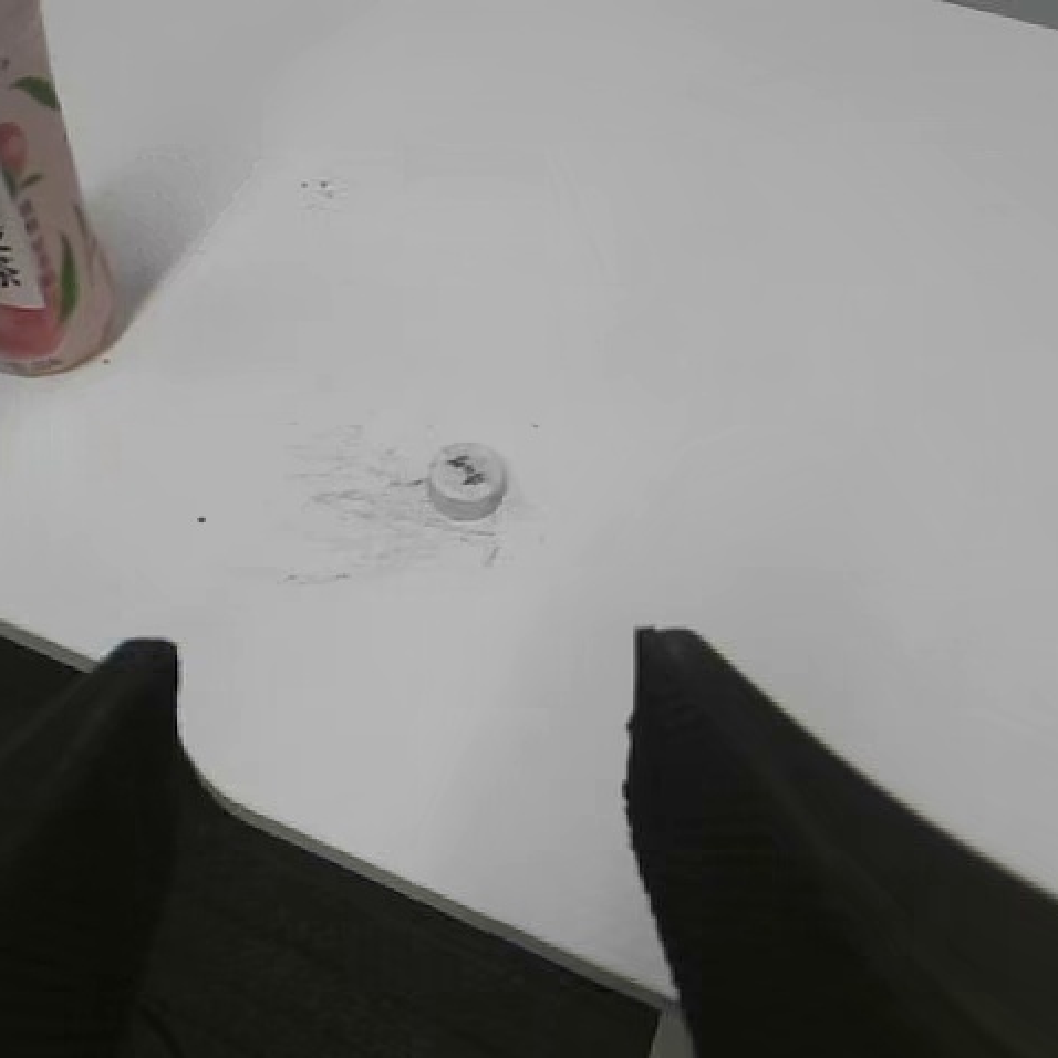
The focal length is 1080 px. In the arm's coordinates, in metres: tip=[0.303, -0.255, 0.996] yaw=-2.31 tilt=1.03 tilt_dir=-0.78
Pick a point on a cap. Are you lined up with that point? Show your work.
Cap: pixel (468, 479)
Spot straight below the gripper: (344, 1043)
Gap right in the image ≈ 0.042 m
Gap up in the image ≈ 0.188 m
Image right, in the arm's axes = (cos(yaw), sin(yaw)) = (cos(-2.31), sin(-2.31)) = (-0.674, -0.739)
Image up, in the arm's axes = (-sin(yaw), cos(yaw)) = (0.739, -0.674)
Move = gap right × image right + gap up × image up = 0.042 × (-0.674, -0.739) + 0.188 × (0.739, -0.674) = (0.111, -0.158) m
New position = tip + move = (0.303, -0.255) + (0.111, -0.158) = (0.414, -0.413) m
Distance to move = √(0.111² + (-0.158)²) = 0.193 m
Lined up (within 0.02 m)? 0.193 ≥ 0.02, so no
